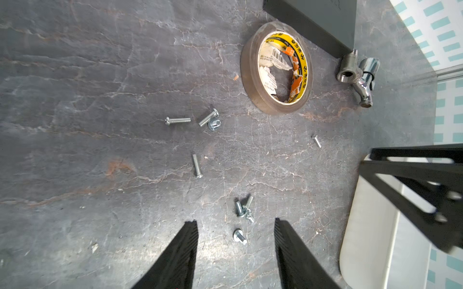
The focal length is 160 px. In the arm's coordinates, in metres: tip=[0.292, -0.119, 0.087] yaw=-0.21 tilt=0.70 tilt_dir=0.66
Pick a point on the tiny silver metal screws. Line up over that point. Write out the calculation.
Tiny silver metal screws: at (197, 164)
Going straight down, the gripper lands at: (197, 198)
Offset right in the image ≈ -0.002 m
Offset up in the image ≈ 0.031 m
Image right, in the arm's axes = (cos(yaw), sin(yaw)) = (cos(-0.21), sin(-0.21)) = (0.978, -0.208)
Image up, in the arm's axes = (-sin(yaw), cos(yaw)) = (0.208, 0.978)
Move = offset right · image right + offset up · image up = -0.002 · (0.978, -0.208) + 0.031 · (0.208, 0.978) = (0.004, 0.031) m
Goal = tip + move = (0.292, -0.119) + (0.004, 0.031) = (0.296, -0.088) m
Length of the move = √(0.004² + 0.031²) = 0.031 m
Lined up before moving (within 0.02 m)? 0.031 ≥ 0.02, so no
